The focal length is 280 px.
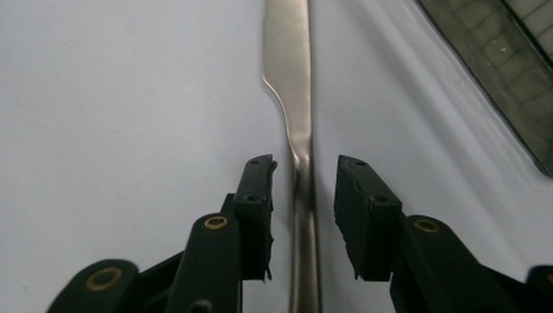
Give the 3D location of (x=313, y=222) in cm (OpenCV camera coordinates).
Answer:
(1.6, 2.7, 11.8)

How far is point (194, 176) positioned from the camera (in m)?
0.120

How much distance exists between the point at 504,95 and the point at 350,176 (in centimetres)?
9.0

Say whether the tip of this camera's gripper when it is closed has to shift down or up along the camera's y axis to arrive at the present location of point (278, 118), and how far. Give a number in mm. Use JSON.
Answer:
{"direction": "up", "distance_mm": 23}

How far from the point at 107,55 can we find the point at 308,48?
0.086 metres

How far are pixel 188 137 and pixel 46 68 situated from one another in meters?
0.067

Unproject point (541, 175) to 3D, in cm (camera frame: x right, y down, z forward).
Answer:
(11.8, 0.8, 12.5)

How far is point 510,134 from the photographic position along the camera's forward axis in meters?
0.125

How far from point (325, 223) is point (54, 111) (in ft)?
0.406

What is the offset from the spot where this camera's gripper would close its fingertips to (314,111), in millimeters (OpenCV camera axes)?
(8, -26, 10)

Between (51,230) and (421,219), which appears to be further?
(51,230)

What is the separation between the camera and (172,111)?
12.0cm

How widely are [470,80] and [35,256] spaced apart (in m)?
0.201

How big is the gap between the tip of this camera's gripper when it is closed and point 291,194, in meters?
0.013

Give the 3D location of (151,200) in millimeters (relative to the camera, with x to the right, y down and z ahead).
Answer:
(-52, 18, 119)

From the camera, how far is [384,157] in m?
0.122

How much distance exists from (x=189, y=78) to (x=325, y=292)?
0.348 feet

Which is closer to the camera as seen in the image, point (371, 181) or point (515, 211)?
point (371, 181)

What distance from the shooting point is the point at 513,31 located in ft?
0.410

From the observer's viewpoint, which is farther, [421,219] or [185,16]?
[185,16]

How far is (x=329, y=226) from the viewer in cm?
11.8

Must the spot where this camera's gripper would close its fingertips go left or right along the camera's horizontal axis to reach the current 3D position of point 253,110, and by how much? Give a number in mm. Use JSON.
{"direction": "left", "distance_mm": 18}

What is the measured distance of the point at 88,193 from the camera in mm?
118

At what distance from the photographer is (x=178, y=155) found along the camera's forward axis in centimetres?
12.0

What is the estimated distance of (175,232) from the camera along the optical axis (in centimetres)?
11.8
